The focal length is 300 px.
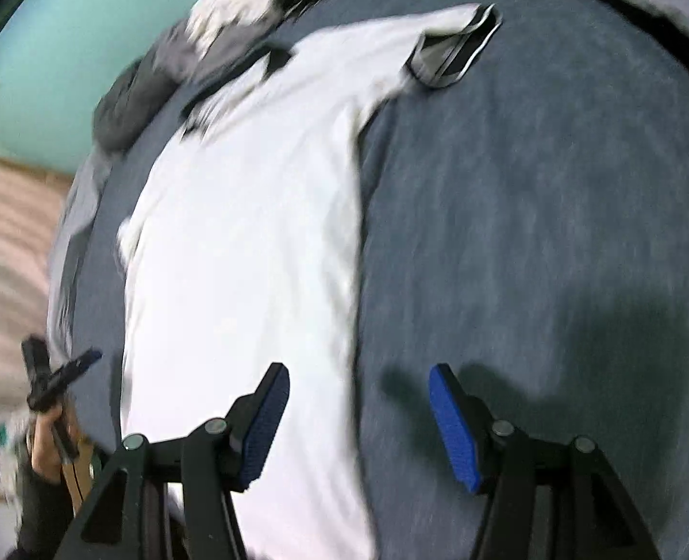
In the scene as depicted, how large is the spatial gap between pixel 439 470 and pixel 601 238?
15.1 centimetres

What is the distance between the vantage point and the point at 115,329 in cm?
46.2

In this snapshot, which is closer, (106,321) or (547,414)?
(547,414)

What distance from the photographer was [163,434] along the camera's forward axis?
0.922 ft

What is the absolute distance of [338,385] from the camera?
17.2 centimetres

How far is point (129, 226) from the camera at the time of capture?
507 millimetres

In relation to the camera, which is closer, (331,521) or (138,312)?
(331,521)

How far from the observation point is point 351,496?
0.467ft

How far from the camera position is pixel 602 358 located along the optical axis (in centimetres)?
9.8

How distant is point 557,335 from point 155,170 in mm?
683

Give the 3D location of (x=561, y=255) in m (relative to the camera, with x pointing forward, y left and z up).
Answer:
(0.123, -0.112, 0.014)

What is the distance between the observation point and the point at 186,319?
0.292 meters

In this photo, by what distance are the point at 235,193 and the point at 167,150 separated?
1.181 ft

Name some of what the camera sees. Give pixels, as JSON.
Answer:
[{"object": "floor", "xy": [9, 229]}]

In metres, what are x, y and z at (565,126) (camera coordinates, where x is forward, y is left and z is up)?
(0.134, -0.143, 0.104)

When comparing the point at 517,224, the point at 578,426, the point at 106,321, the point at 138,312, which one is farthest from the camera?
the point at 106,321

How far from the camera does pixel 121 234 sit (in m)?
0.528

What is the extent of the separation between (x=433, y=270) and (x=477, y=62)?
198mm
